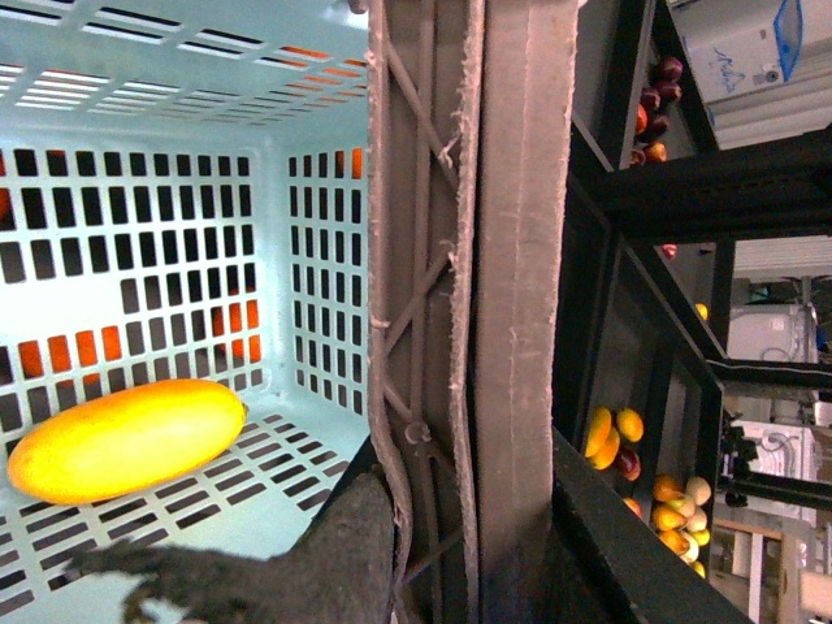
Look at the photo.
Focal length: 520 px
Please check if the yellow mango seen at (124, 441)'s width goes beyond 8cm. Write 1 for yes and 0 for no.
0

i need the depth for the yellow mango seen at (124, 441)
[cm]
approximately 28.1cm

